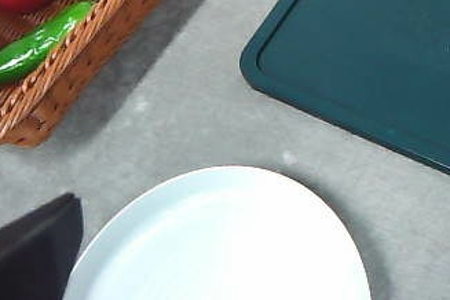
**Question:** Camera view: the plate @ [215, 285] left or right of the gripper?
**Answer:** left

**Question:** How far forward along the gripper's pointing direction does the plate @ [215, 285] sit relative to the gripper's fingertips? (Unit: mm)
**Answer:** 185

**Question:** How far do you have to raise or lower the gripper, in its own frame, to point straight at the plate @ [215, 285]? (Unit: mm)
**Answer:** down: 179

